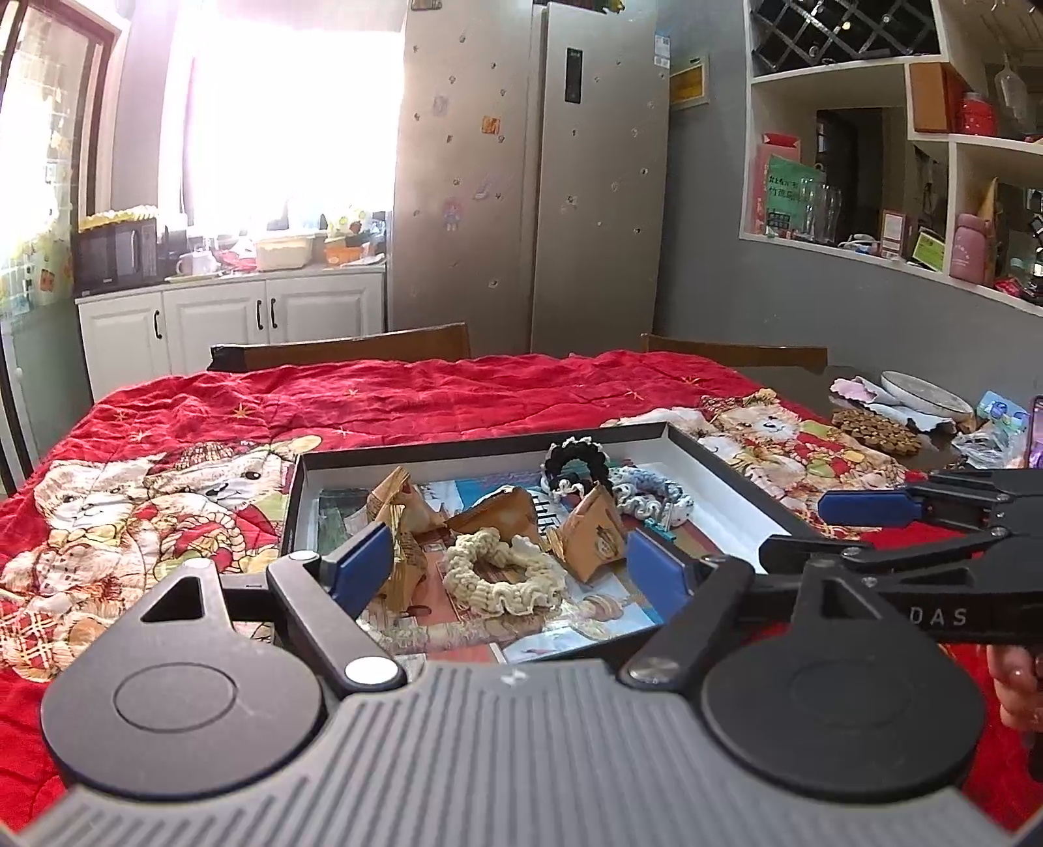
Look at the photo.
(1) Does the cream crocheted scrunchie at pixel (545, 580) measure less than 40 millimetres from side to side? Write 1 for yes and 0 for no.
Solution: 0
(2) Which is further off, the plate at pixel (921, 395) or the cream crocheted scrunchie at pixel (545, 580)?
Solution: The plate
